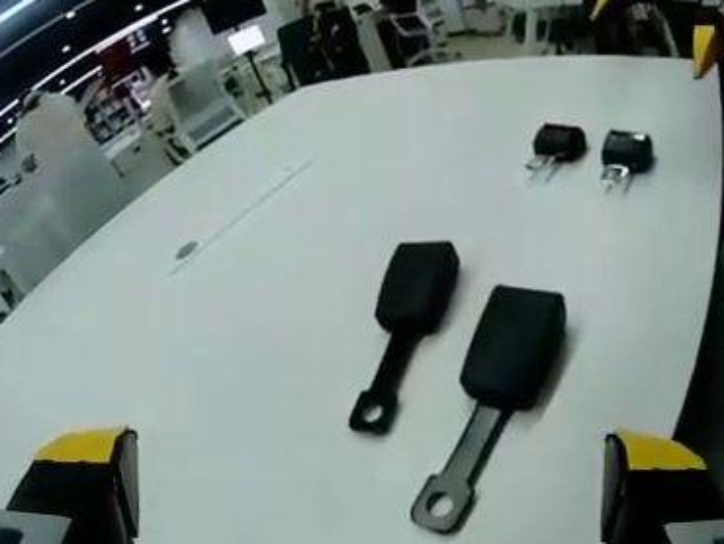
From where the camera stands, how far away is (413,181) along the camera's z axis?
480 mm

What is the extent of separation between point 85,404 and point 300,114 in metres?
0.797

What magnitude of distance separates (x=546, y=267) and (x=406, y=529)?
0.702 feet

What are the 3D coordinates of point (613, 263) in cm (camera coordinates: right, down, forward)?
(19.0, -0.3, 27.2)

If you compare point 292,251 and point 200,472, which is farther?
point 292,251

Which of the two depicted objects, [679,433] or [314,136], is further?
[314,136]

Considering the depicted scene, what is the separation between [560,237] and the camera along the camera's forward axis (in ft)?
1.033

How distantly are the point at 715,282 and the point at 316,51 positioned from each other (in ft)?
11.162

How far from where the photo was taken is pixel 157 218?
79.2cm

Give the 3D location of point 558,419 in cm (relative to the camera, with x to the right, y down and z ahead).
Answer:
(11.3, 8.8, 21.0)

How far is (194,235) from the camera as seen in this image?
62.5 cm

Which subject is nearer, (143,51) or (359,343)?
(359,343)

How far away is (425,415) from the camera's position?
9.87 inches

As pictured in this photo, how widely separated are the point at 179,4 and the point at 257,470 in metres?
7.203

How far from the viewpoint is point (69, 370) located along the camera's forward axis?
1.525 ft

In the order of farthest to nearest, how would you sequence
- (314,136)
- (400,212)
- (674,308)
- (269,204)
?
1. (314,136)
2. (269,204)
3. (400,212)
4. (674,308)

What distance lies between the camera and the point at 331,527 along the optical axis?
21.3 cm

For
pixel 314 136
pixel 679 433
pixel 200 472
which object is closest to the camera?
pixel 679 433

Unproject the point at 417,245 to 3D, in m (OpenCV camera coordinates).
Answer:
(0.045, -0.021, 0.330)

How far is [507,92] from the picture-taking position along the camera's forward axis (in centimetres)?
58.6

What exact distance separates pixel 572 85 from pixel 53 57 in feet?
23.941

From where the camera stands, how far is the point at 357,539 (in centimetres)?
20.3

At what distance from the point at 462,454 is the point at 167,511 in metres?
0.224
